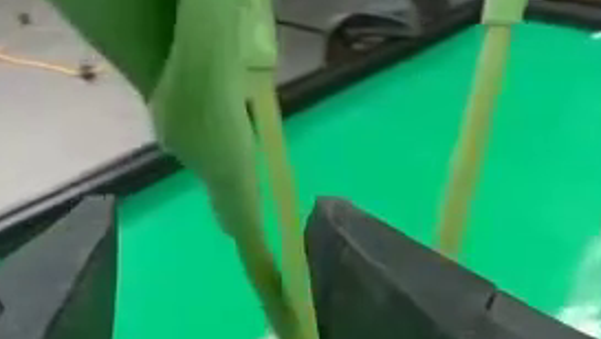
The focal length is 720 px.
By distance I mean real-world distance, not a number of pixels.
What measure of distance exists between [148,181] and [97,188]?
0.128 ft

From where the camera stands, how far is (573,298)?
0.356 meters

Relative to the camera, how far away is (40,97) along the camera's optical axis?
285.1 cm

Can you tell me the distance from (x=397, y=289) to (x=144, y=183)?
0.391m

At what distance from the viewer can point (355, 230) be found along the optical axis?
0.096m

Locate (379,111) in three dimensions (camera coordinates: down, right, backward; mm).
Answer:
(-46, 58, -570)

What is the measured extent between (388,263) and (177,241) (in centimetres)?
33.5

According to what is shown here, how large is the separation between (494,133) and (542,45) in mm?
198

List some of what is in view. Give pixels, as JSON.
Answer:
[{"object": "green stem", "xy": [287, 208]}]

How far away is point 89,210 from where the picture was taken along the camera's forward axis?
97 millimetres

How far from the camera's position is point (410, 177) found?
1.570 ft

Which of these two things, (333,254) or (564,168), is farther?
(564,168)

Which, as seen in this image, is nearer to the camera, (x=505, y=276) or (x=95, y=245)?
(x=95, y=245)

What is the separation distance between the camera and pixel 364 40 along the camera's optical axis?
0.664m

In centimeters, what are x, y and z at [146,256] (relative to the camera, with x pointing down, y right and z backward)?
(4.9, -8.6, -39.6)

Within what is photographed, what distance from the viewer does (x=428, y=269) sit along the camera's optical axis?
0.085m

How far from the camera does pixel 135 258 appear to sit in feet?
1.291
